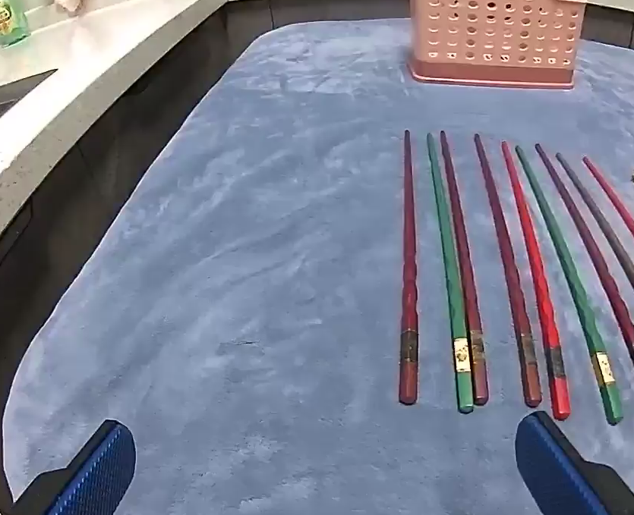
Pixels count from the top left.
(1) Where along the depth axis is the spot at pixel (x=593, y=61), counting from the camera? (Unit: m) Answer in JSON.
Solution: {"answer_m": 0.500}
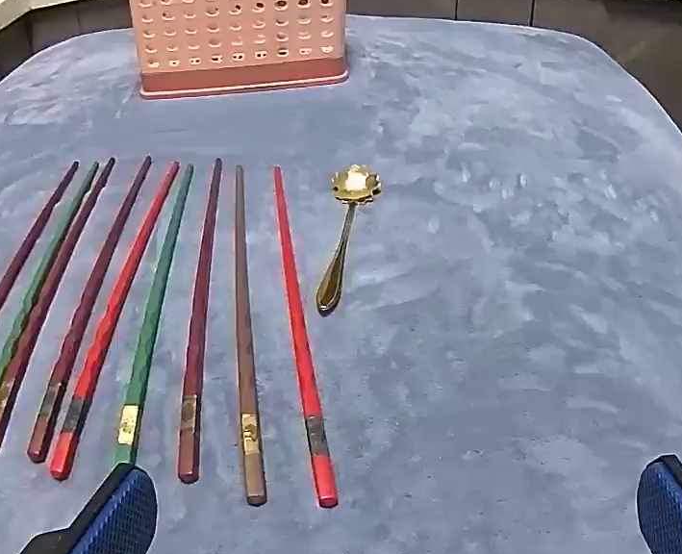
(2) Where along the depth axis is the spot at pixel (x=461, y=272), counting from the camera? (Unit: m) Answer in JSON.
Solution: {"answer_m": 0.309}
